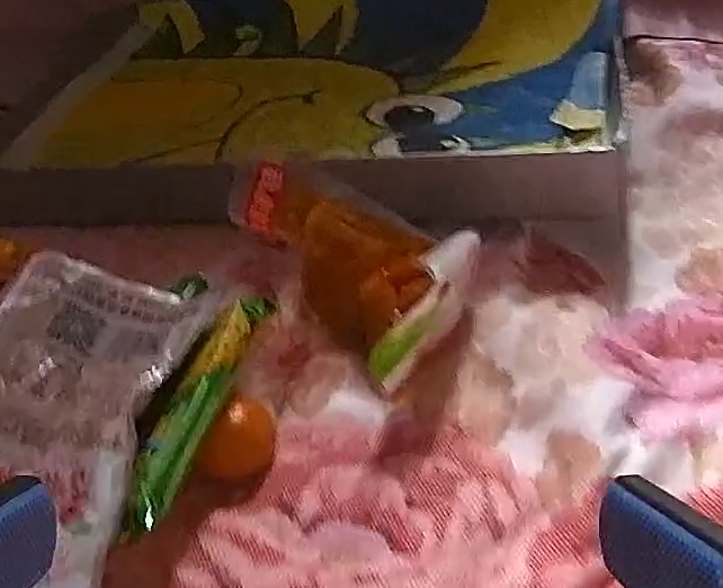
What's the depth of the point at x=521, y=94 in this frame? Report lengths in millimetres. No need to be exact. Say it as you would aloud.
=> four hundred seventy-eight millimetres
Find out if the point at x=108, y=475 is farther than 100 millimetres from the camera
=> yes
I'm trying to figure out if the point at x=311, y=567 or the point at x=320, y=419 is closer to the camera. Which?
=> the point at x=311, y=567
As seen in the photo, which lies farther from the camera: the point at x=554, y=398 or the point at x=141, y=69?
=> the point at x=141, y=69
Give me the range from the camera to the point at x=32, y=137. Report lengths in millimetres. No need to be exact. Say it as you would aloud.
=> five hundred four millimetres
How far are the point at x=108, y=475 and the point at x=311, y=567 from each other? Report lengths in millimetres. No need to be exact. Say it as you would aloud.
=> seventy-six millimetres
How far does the point at x=320, y=419 sit from the point at x=141, y=69? Report lengths in millimetres. No need to be exact. Say it as you would aloud.
=> three hundred seventy-four millimetres
